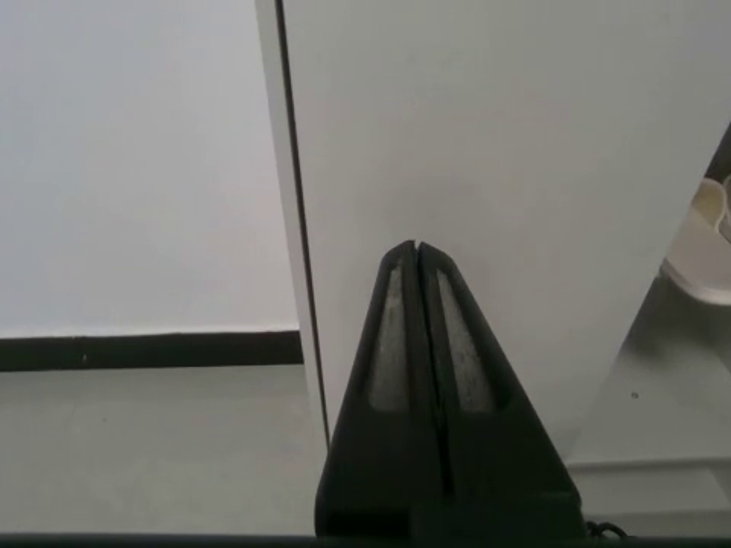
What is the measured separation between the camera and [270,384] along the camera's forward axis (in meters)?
0.727

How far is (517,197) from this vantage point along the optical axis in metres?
0.278

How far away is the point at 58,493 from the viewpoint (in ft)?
2.030

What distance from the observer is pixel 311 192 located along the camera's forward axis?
26.5cm

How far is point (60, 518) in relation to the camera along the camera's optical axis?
1.956 ft

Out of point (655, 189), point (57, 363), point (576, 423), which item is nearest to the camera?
point (655, 189)

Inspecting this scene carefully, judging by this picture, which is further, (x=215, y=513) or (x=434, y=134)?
(x=215, y=513)

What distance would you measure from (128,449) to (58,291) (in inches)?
9.04

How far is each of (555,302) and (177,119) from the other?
1.360 ft

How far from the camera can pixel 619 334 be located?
359 millimetres

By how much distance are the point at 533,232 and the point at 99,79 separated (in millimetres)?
446

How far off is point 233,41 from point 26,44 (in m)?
0.195

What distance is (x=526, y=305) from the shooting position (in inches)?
13.12

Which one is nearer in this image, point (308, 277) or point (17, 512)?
point (308, 277)

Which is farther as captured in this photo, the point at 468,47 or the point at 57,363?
the point at 57,363

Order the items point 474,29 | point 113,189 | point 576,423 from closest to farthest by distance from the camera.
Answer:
point 474,29 < point 576,423 < point 113,189

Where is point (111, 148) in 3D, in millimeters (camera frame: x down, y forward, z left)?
(-135, 542, 272)

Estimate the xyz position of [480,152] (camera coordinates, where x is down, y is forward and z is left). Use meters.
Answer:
(-0.063, 0.259, -0.060)

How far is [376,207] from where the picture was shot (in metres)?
0.275

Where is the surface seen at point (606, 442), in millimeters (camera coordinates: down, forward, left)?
(176, 514, -253)

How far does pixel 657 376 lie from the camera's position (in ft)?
1.871

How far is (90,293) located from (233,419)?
25.5 cm

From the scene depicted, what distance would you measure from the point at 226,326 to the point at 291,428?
170mm
